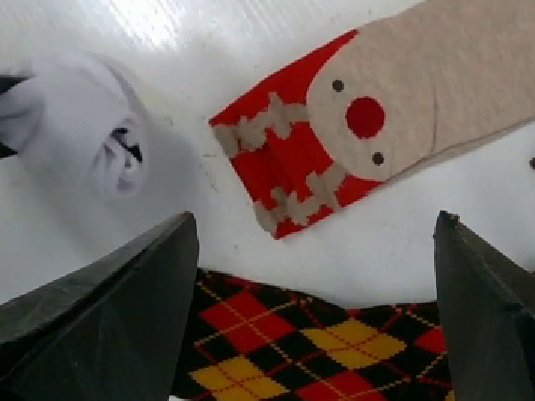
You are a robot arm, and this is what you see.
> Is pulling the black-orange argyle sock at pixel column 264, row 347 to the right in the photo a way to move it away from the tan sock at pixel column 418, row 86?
No
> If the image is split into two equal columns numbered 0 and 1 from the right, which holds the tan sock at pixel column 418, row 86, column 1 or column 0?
Column 0
